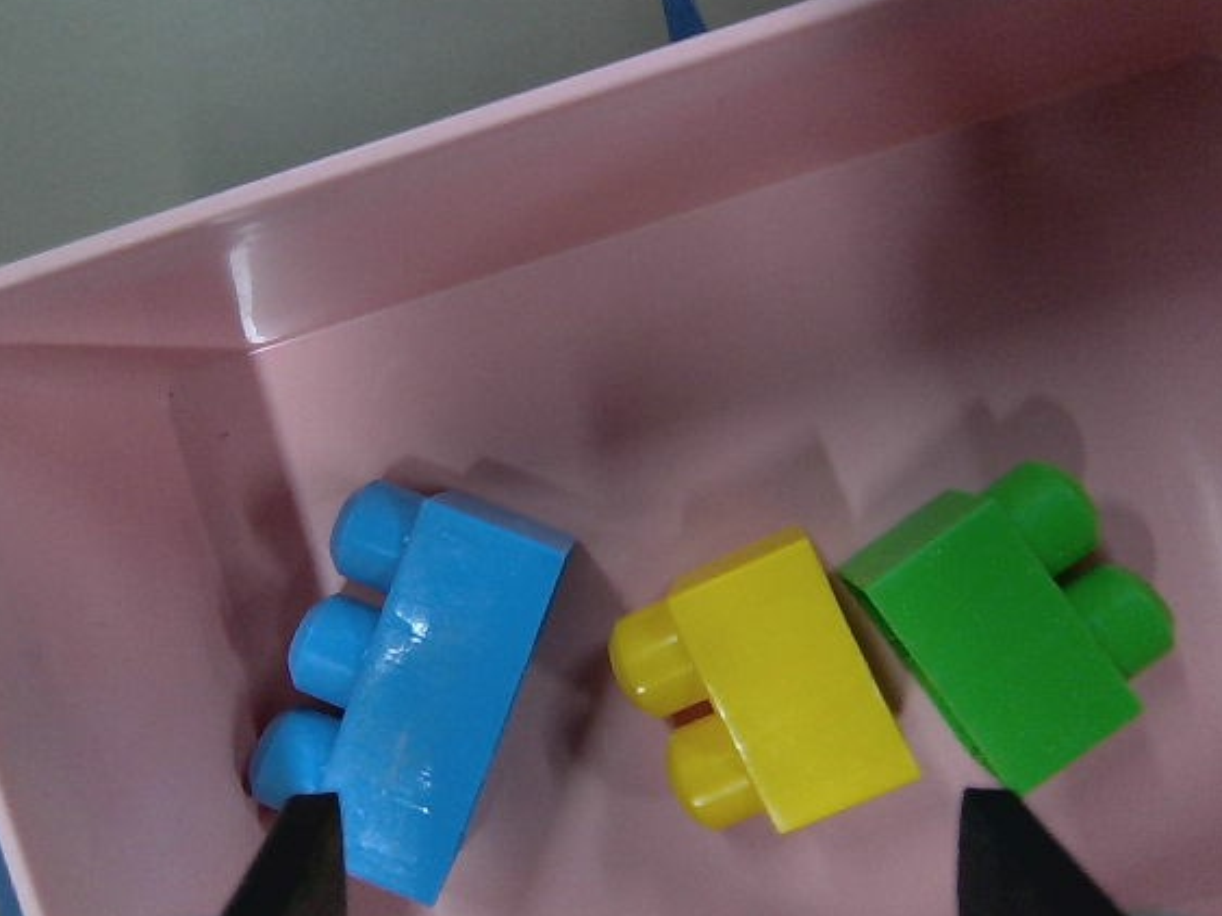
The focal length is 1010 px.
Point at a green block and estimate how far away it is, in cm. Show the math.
Location: (1023, 658)
Opposite edges: (938, 500), (1107, 734)
Span in pixels = sqrt((1107 - 938)^2 + (734 - 500)^2) = 289 px
Physical span: about 6.6 cm
Distance from the camera = focal length * physical span / span in pixels = 1010 * 6.6 / 289 = 23.1 cm
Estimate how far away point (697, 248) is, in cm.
27.1
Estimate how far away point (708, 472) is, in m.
0.273
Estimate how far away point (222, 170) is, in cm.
27.8
